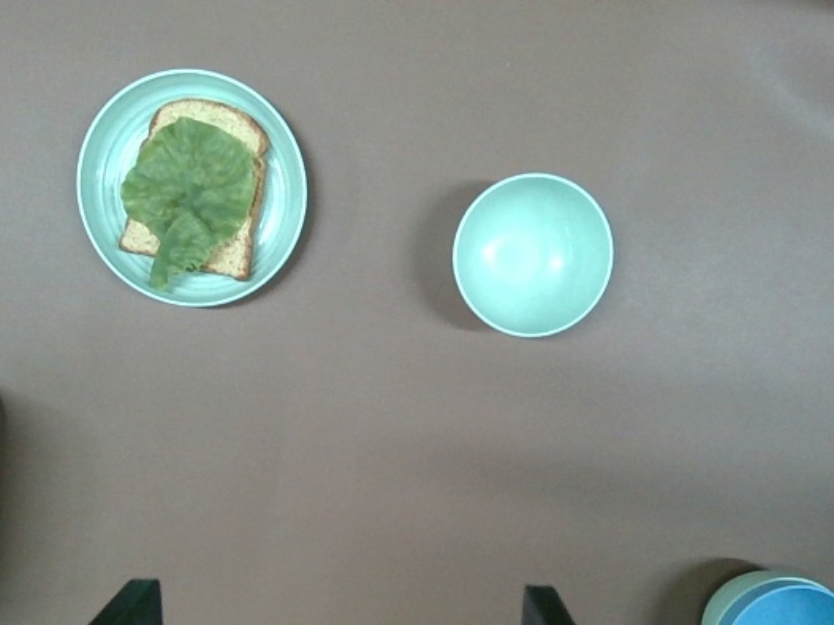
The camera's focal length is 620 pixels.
Operator: how wide the green bowl at 532,244 is (cm)? Roughly is fine. Just the number.
Robot: 14
